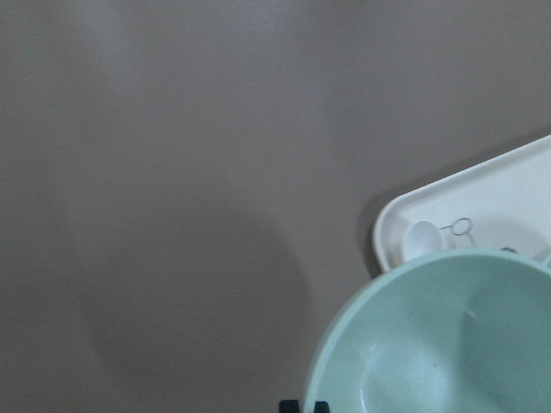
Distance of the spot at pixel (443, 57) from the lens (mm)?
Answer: 351
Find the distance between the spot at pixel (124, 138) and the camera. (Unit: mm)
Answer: 289
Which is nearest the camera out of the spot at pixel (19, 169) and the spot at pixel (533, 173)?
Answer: spot at pixel (19, 169)
